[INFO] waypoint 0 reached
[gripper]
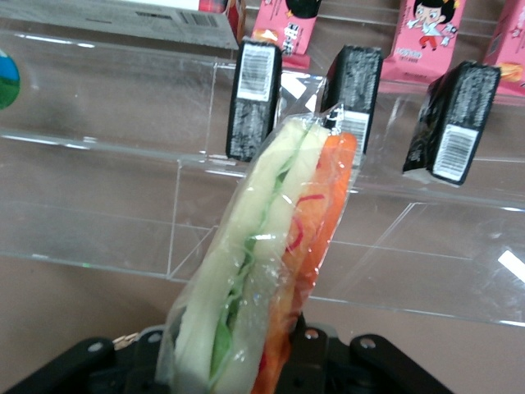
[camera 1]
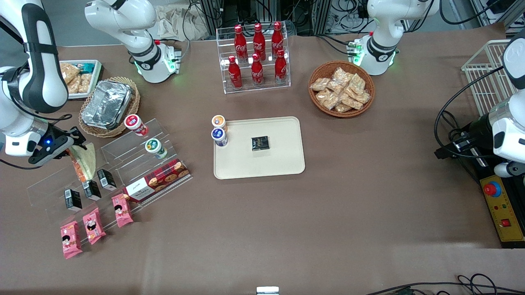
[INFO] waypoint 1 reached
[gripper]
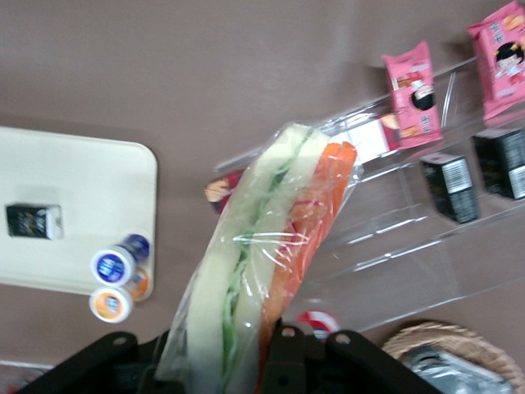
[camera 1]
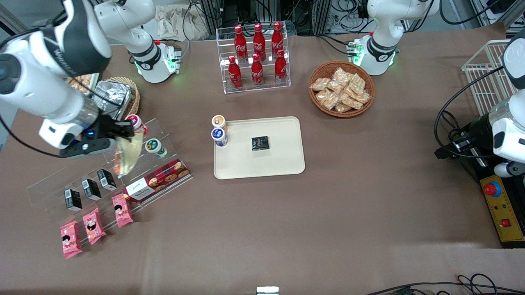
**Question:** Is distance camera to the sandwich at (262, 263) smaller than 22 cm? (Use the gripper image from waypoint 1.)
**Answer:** Yes.

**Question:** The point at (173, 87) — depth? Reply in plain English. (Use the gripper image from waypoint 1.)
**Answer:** The point at (173, 87) appears at a camera distance of 47.2 cm.

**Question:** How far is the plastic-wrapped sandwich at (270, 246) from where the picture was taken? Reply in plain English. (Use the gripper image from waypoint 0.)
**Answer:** The camera sees the plastic-wrapped sandwich at (270, 246) at a depth of 13.7 cm.

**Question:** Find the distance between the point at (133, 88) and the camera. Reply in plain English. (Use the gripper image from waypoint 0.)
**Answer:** The distance from the camera to the point at (133, 88) is 33.4 cm.

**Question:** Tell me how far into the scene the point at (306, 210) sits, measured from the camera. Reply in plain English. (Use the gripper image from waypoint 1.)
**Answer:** Relative to the camera, the point at (306, 210) sits at a depth of 13.8 cm.

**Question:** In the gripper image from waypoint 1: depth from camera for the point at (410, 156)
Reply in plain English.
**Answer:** The picture puts the point at (410, 156) at a depth of 46.3 cm.

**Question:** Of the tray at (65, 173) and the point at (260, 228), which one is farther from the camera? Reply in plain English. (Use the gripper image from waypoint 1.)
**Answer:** Between the point at (260, 228) and the tray at (65, 173), the more distant from the lens is the tray at (65, 173).

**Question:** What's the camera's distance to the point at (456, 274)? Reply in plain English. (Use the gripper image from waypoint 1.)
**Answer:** The point at (456, 274) sits 50.1 cm from the camera.

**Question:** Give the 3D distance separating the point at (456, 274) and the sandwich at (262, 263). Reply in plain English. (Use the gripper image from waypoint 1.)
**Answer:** The actual distance between the point at (456, 274) and the sandwich at (262, 263) is close to 49.4 cm.

